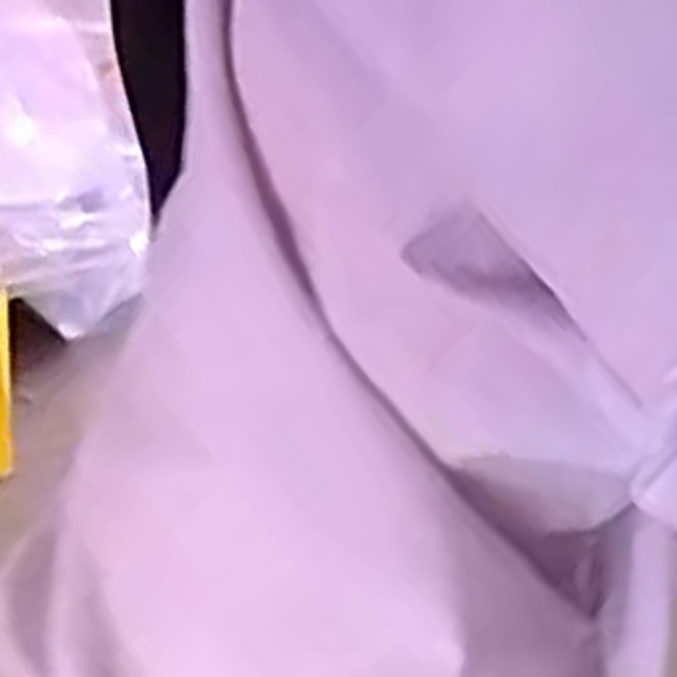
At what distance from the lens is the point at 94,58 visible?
884 millimetres

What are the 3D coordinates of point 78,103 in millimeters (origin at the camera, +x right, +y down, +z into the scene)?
(-159, -144, 937)

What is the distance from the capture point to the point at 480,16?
0.650 ft

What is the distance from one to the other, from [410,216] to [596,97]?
0.160ft

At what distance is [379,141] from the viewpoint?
0.750 feet

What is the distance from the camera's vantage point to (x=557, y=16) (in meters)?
0.196

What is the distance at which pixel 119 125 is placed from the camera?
0.954m

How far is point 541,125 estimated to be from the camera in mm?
202

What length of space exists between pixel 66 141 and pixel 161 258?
0.651m

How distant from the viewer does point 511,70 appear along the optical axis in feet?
0.655

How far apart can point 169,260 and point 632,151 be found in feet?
0.490

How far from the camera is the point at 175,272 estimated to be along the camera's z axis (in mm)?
330

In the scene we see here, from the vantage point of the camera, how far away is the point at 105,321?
1.135 metres

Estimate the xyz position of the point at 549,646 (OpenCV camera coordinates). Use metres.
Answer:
(0.042, 0.061, 0.323)

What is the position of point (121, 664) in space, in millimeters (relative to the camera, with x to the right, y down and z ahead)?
(-43, 65, 312)

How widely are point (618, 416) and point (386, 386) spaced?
0.042 metres
